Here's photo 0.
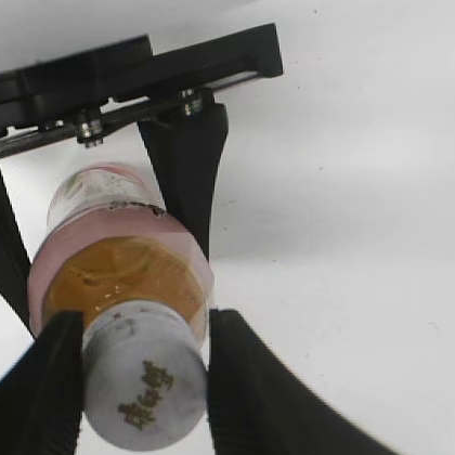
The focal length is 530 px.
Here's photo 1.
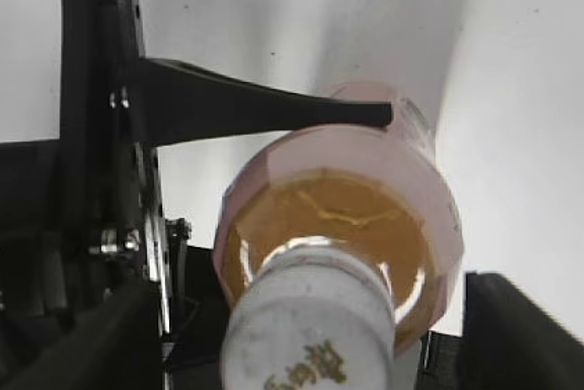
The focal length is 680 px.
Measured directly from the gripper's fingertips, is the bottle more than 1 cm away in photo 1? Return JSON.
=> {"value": true}
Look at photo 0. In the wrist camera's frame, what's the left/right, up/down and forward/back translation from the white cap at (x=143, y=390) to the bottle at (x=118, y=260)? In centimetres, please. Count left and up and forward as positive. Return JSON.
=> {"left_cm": 0.8, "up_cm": 2.7, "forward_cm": 3.7}
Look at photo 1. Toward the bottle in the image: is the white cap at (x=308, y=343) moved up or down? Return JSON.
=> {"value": "up"}
